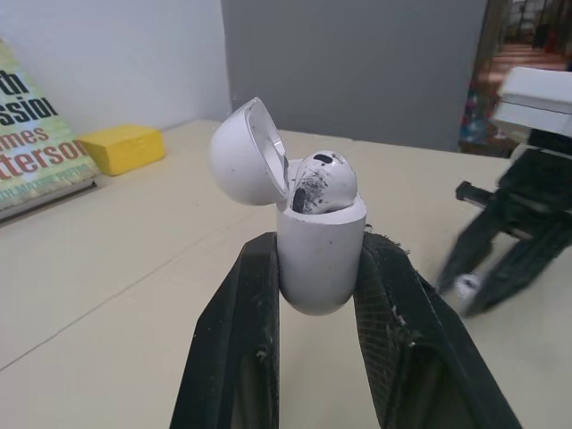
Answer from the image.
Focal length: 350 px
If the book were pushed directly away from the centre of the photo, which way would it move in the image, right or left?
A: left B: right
A
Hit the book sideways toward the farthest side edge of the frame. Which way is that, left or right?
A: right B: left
A
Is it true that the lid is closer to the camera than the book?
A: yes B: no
A
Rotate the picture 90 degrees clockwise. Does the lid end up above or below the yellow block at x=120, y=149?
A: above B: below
B
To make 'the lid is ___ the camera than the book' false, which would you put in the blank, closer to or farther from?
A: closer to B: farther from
B
